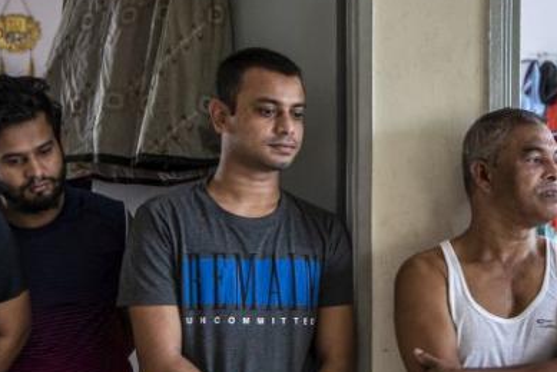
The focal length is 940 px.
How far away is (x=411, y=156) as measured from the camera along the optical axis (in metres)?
2.06

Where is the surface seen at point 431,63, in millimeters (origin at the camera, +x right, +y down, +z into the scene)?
(336, -267, 2055)

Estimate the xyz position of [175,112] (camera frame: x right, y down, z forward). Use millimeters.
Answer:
(-268, -193, 2546)

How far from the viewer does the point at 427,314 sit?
6.17 ft

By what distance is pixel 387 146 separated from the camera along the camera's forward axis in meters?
2.07

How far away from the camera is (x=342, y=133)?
2.20m

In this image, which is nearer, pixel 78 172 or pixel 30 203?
pixel 30 203

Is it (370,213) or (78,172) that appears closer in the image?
(370,213)

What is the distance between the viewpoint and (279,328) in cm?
191

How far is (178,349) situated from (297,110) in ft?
1.77

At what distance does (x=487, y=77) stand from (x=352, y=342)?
0.65 m

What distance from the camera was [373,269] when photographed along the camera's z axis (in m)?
2.06

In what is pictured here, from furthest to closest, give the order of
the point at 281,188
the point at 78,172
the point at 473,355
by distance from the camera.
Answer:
the point at 78,172 → the point at 281,188 → the point at 473,355

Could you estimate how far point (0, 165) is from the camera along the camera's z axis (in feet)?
6.86

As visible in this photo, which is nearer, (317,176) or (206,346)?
(206,346)

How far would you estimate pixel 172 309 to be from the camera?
1858 mm

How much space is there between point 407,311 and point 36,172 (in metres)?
0.84

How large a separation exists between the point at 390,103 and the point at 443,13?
0.23m

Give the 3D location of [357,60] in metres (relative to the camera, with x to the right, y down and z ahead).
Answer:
(0.17, -0.27, 2.07)

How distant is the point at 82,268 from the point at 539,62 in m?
2.97

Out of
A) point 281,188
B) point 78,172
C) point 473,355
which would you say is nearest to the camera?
point 473,355

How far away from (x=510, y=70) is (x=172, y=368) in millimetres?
979

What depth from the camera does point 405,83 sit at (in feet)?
6.77
